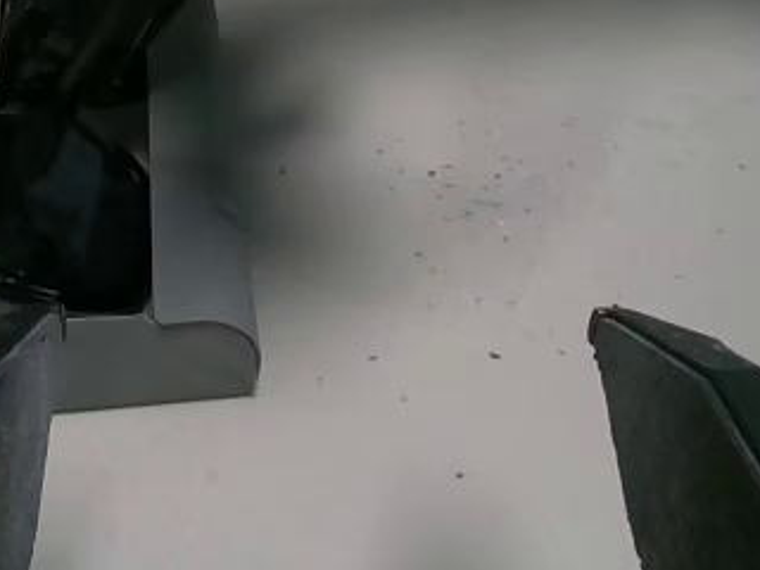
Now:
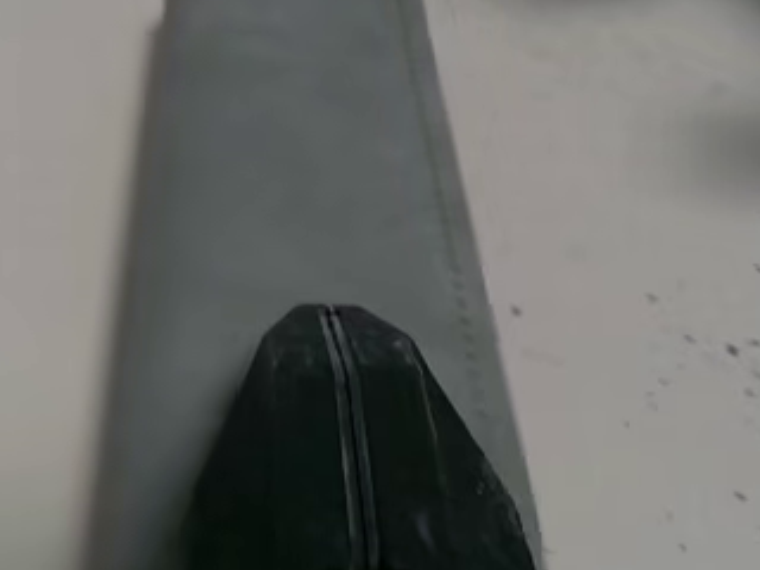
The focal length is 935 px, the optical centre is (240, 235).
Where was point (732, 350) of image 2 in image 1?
[431, 173]
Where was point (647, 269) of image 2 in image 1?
[379, 134]
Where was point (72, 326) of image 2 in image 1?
out of view
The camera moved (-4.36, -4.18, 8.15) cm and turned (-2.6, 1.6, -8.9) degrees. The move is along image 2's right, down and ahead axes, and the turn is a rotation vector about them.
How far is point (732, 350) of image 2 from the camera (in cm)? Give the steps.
In image 1: (431, 173)
Lens distortion: small
With the camera's turn undone = (431, 173) rotated by (2.6, -1.6, 8.9) degrees = (415, 159)
Parallax in x = 415 - 732 = -317 px
Pixels from centre = 415 - 240 = 175 px
Depth = (focal length × move right - pixels from centre × move ahead) / parallax = (935 × (-4.36) - 175 × 8.15) / (-317) = (-4076.6 - 1426.25) / (-317) = -5502.85 / (-317) = 17.4 cm
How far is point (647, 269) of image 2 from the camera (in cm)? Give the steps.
In image 1: (379, 134)
Lens distortion: small
With the camera's turn undone = (379, 134) rotated by (2.6, -1.6, 8.9) degrees = (370, 112)
Parallax in x = 370 - 647 = -277 px
Pixels from centre = 370 - 240 = 130 px
Depth = (focal length × move right - pixels from centre × move ahead) / parallax = (935 × (-4.36) - 130 × 8.15) / (-277) = (-4076.6 - 1059.5) / (-277) = -5136.1 / (-277) = 18.5 cm
